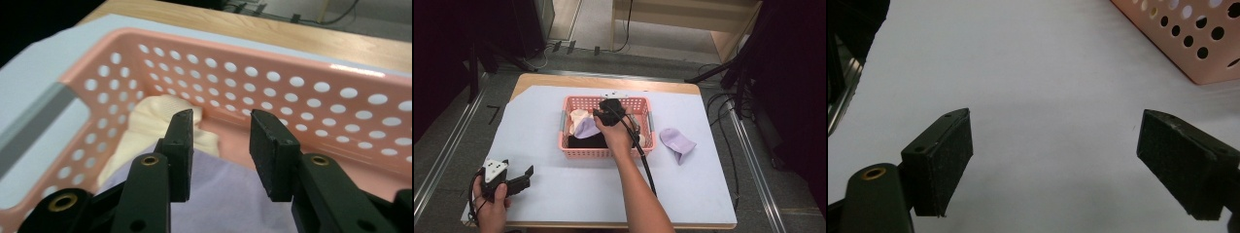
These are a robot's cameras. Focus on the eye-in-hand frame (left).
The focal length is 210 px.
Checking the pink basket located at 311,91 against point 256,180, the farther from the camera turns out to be point 256,180.
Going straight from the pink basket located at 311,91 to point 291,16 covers 148 centimeters.
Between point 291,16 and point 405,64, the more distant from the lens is point 291,16.
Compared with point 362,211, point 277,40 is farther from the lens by 24 centimeters.
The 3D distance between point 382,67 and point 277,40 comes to 12 centimeters.
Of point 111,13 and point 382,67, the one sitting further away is point 111,13.
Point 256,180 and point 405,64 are 23 centimeters apart.
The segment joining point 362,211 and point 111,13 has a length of 45 centimeters.
